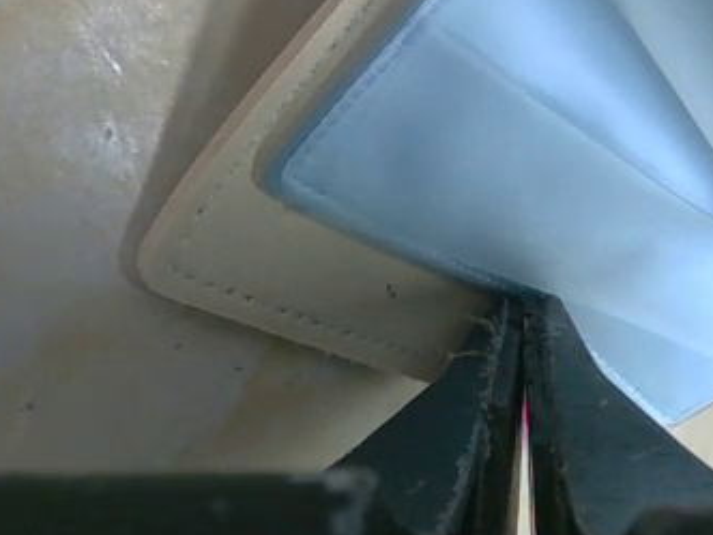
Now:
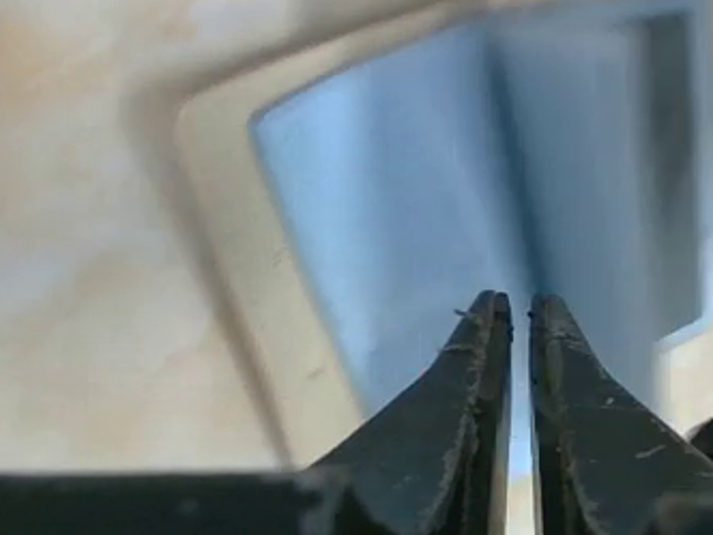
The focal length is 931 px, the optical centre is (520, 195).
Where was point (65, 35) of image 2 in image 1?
out of view
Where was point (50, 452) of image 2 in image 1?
out of view
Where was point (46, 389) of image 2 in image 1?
out of view
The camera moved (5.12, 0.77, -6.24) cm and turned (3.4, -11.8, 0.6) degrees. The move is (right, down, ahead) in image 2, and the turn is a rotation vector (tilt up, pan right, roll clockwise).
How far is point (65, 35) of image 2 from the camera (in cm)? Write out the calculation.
Match in image 1: out of view, so can't triangulate
Depth ≈ 16.2 cm
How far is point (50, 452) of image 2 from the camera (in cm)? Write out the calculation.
Match in image 1: out of view, so can't triangulate
Depth ≈ 17.2 cm
